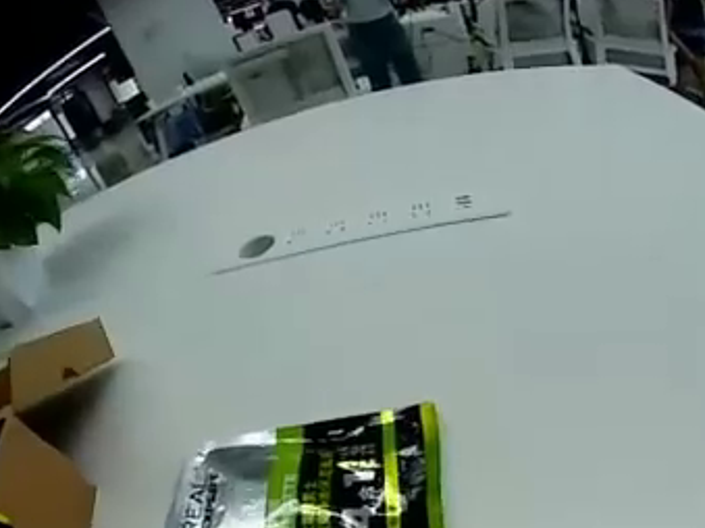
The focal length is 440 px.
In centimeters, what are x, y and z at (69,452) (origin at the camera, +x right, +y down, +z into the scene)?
(-23.0, 14.6, 28.1)

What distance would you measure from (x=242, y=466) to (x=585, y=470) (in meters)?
0.19

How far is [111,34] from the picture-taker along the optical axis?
173.53 inches

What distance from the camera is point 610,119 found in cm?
52.3

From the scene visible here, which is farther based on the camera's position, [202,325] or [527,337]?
[202,325]

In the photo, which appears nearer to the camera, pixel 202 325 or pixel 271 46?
pixel 202 325

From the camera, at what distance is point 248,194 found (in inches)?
24.01

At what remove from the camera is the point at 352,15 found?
7.810 feet

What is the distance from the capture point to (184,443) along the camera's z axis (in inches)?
10.25

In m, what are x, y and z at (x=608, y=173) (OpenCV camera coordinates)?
(0.268, -0.108, 0.403)

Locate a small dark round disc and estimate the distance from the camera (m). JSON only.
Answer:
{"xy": [256, 246], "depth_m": 0.461}

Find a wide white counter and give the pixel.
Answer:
[681, 302]

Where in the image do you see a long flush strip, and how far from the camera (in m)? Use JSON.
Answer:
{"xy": [364, 238], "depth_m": 0.410}

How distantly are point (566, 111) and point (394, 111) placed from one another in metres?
0.30

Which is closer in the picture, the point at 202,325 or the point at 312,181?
the point at 202,325

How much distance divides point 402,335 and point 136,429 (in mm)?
208

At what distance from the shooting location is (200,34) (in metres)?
4.66

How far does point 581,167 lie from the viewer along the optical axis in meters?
0.42

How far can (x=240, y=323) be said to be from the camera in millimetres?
355

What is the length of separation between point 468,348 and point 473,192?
0.21 metres
